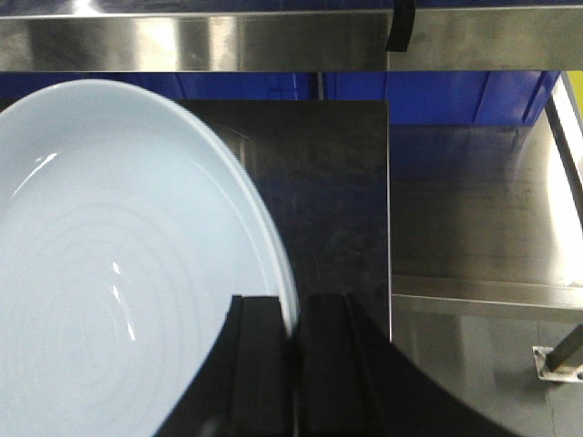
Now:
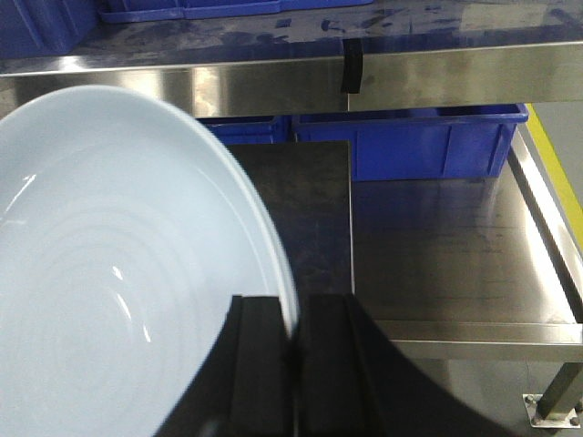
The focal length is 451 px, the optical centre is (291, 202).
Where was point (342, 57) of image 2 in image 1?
[390, 11]
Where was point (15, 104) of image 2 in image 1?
[27, 50]
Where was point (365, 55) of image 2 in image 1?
[418, 10]
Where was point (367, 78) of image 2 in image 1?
[418, 36]
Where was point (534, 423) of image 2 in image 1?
[541, 375]
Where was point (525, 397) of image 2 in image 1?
[535, 349]
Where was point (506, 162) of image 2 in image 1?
[543, 111]
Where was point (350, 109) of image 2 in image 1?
[392, 68]
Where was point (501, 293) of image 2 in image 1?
[525, 252]
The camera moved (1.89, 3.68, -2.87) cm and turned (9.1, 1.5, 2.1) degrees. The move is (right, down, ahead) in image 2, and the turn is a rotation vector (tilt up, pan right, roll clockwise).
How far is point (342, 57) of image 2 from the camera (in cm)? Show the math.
Same point in image 1: (390, 11)
Lens distortion: small
Without the rotation = (390, 11) rotated by (-9.1, -1.5, -2.1) degrees = (367, 88)
Parallax in y = 88 - 57 = 31 px
Pixels from centre = 88 - 202 = -114 px
Depth = (focal length * move down - pixels from centre * move ahead) / parallax = (451 * 3.68 - (-114) * (-2.87)) / 31 = (1659.68 - 327.18) / 31 = 1332.5 / 31 = 43.0 cm
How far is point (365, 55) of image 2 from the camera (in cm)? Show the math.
Same point in image 1: (418, 10)
Lens distortion: small
Without the rotation = (418, 10) rotated by (-9.1, -1.5, -2.1) degrees = (394, 87)
Parallax in y = 87 - 55 = 32 px
Pixels from centre = 87 - 202 = -115 px
Depth = (focal length * move down - pixels from centre * move ahead) / parallax = (451 * 3.68 - (-115) * (-2.87)) / 32 = (1659.68 - 330.05) / 32 = 1329.63 / 32 = 41.6 cm
